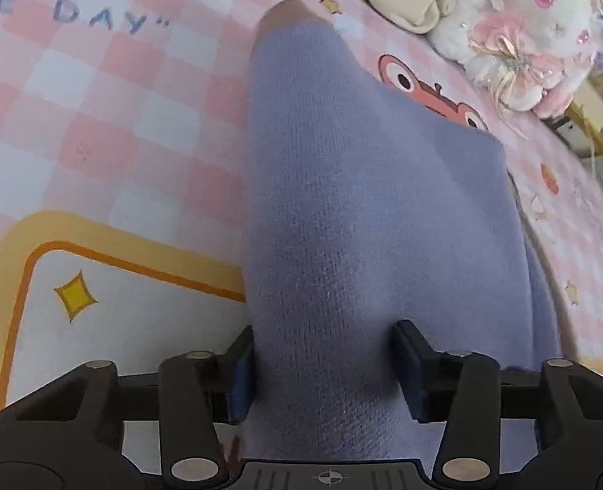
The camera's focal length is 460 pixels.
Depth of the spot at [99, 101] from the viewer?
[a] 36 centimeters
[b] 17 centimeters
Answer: b
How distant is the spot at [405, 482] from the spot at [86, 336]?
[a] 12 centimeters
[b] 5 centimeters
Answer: a
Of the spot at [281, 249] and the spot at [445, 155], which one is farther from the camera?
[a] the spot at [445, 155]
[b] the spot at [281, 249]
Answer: a
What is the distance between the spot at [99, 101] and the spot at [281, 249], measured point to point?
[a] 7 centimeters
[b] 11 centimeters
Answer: b
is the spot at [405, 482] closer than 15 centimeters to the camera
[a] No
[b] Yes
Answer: b
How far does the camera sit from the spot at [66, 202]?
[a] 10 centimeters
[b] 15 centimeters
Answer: b
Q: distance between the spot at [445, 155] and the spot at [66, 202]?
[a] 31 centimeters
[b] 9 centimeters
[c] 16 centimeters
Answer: c
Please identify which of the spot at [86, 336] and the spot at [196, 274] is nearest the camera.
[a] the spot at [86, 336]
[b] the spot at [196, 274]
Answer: a
